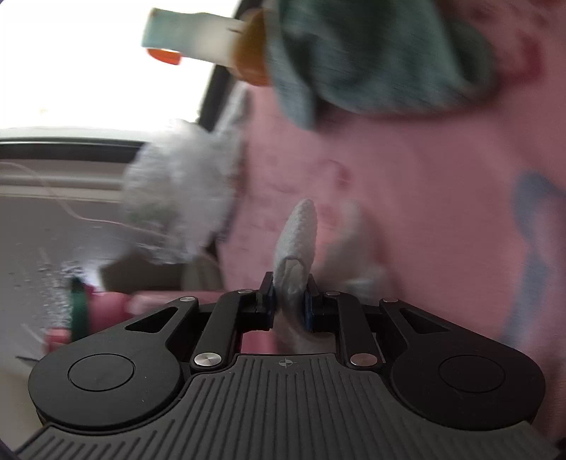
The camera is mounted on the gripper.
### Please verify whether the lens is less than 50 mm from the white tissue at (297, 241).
No.

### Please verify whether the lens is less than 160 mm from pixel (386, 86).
Yes.

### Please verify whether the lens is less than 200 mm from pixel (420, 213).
Yes.

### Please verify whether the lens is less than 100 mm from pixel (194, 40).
No.

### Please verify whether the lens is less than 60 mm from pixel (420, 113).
No.

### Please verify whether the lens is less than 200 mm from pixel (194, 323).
Yes.

